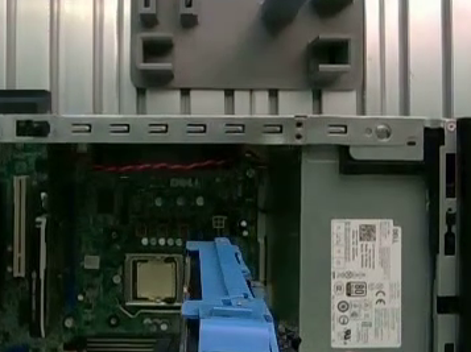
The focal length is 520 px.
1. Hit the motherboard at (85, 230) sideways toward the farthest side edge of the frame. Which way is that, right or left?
right
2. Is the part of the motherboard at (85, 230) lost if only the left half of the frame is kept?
no
